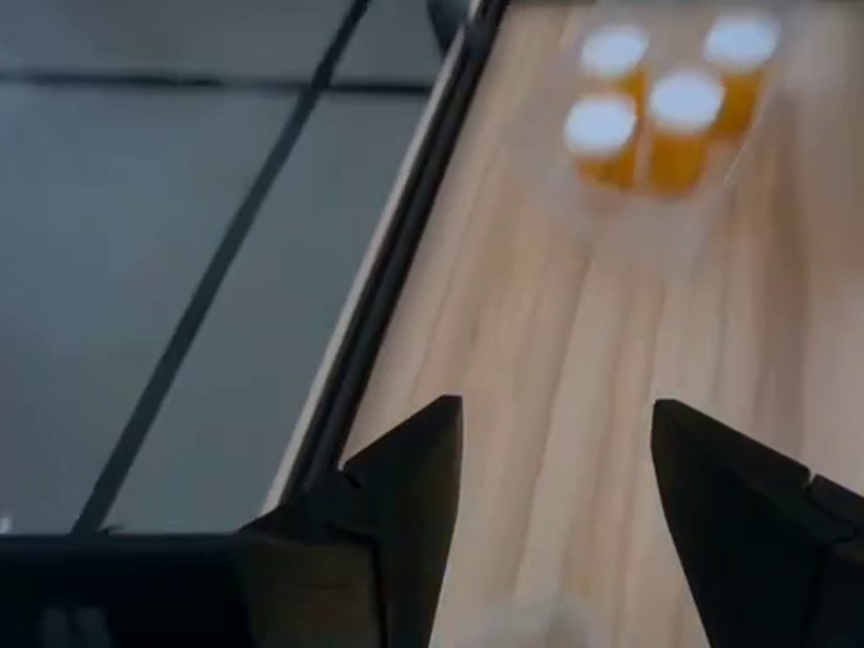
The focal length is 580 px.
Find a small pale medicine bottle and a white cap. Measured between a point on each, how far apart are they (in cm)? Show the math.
Small pale medicine bottle: pixel (602, 125), depth ≈ 36.9 cm
White cap: pixel (612, 53), depth ≈ 39.6 cm
Difference across the image ≈ 6.0 cm
Depth difference = 39.6 - 36.9 = 2.7 cm
Distance = √(difference across the image² + depth difference²) = √(6.0² + 2.7²) = 6.6 cm
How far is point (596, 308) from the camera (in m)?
0.39
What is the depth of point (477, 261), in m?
0.43
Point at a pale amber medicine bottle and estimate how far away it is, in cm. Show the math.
Location: (684, 101)
Opposite edges: (659, 193), (694, 71)
Size in pixels = √((694 - 659)² + (193 - 71)²) = 127 px
Actual size ≈ 8.2 cm
Distance from the camera = focal length · actual size / size in pixels = 580 · 8.2 / 127 = 37.4 cm
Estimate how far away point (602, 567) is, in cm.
31.9
